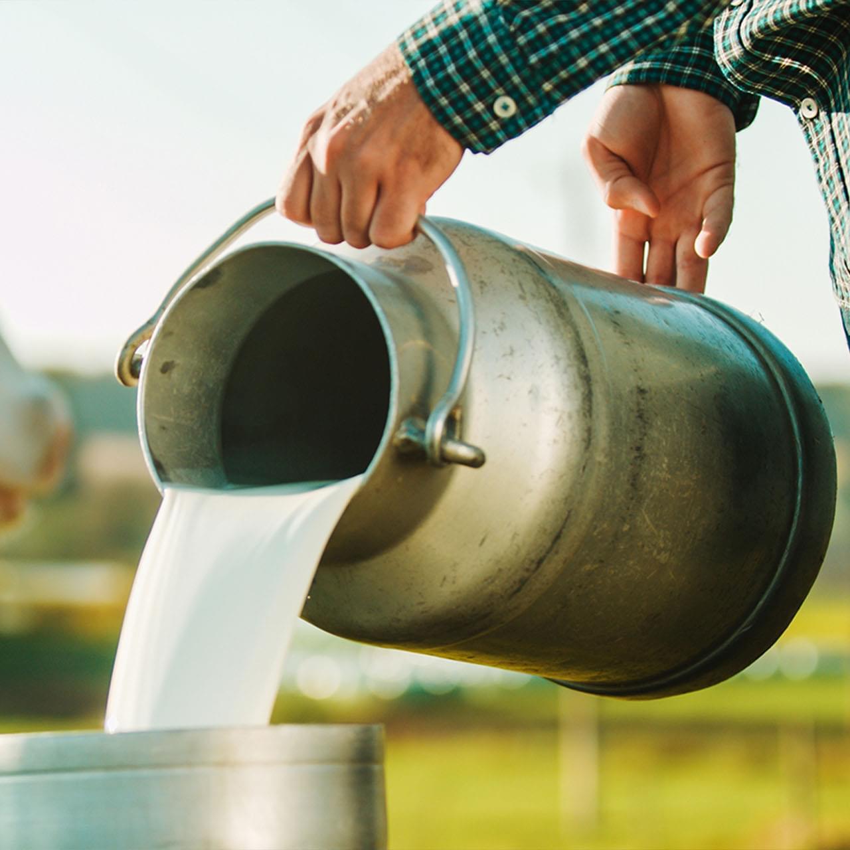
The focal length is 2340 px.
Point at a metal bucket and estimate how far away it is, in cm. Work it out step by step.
Position in the image: (506, 449)
Opposite edges: (139, 331), (822, 556)
Size in the image = √((822 − 139)² + (556 − 331)²) = 719 px
True size ≈ 47.0 cm
Distance from the camera = focal length × true size / size in the image = 2340 × 47.0 / 719 = 153.0 cm
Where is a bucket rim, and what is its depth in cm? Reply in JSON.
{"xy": [176, 747], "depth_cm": 124.4}
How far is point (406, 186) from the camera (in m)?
1.51
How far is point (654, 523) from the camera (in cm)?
150.5
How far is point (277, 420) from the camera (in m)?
1.62
